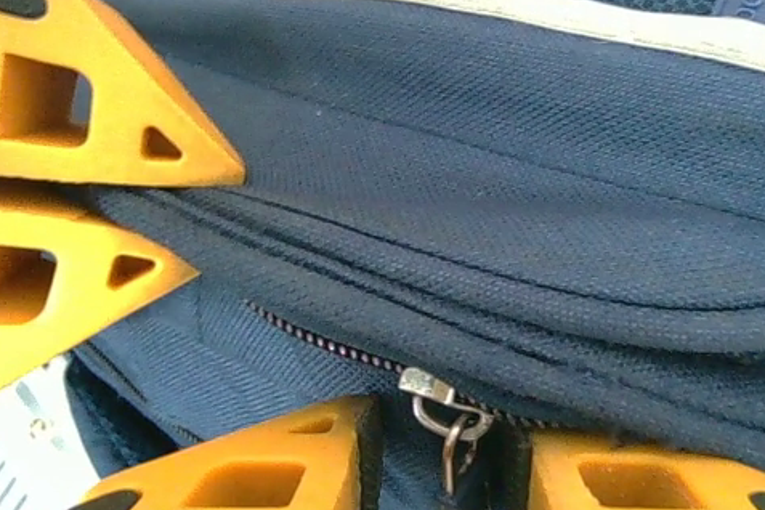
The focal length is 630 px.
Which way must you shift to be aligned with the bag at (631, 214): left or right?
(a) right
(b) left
(a)
